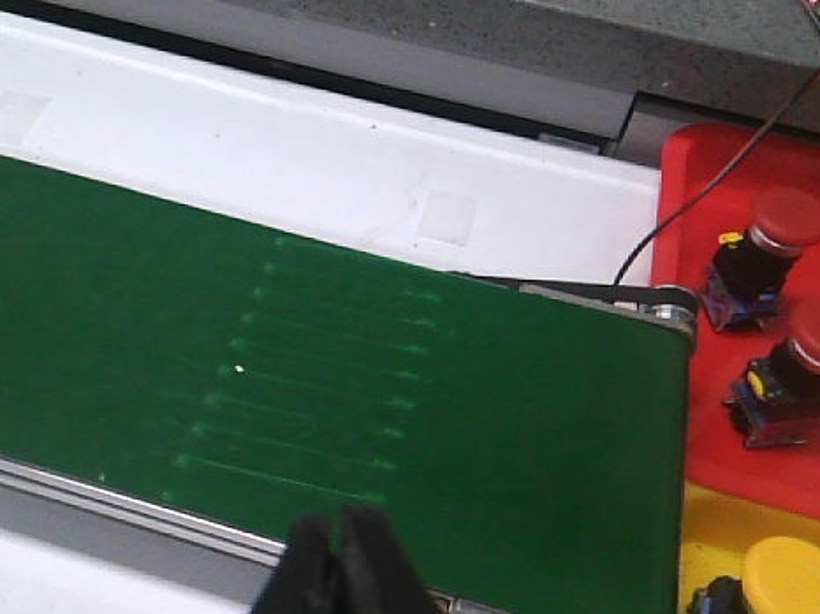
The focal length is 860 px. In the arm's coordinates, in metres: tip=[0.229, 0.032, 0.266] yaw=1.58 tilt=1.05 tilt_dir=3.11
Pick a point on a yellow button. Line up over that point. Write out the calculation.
Yellow button: at (798, 592)
Where the gripper would land: below the image
Offset right in the image ~ 0.167 m
Offset up in the image ~ 0.076 m
Image right, in the arm's axes = (cos(yaw), sin(yaw)) = (cos(1.58), sin(1.58)) = (-0.009, 1.000)
Image up, in the arm's axes = (-sin(yaw), cos(yaw)) = (-1.000, -0.009)
Move = offset right * image right + offset up * image up = 0.167 * (-0.009, 1.000) + 0.076 * (-1.000, -0.009) = (-0.078, 0.166) m
Goal = tip + move = (0.229, 0.032) + (-0.078, 0.166) = (0.151, 0.198) m
Length of the move = sqrt((-0.078)**2 + 0.166**2) = 0.183 m
Lined up before moving (within 0.02 m)? 0.183 >= 0.02, so no
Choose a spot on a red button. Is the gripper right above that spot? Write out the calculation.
Red button: at (789, 215)
Where the gripper would land: below the image
Offset right in the image ~ 0.223 m
Offset up in the image ~ 0.261 m
Image right, in the arm's axes = (cos(yaw), sin(yaw)) = (cos(1.58), sin(1.58)) = (-0.009, 1.000)
Image up, in the arm's axes = (-sin(yaw), cos(yaw)) = (-1.000, -0.009)
Move = offset right * image right + offset up * image up = 0.223 * (-0.009, 1.000) + 0.261 * (-1.000, -0.009) = (-0.263, 0.221) m
Goal = tip + move = (0.229, 0.032) + (-0.263, 0.221) = (-0.034, 0.253) m
Length of the move = sqrt((-0.263)**2 + 0.221**2) = 0.344 m
Lined up (within 0.02 m)? 0.344 >= 0.02, so no
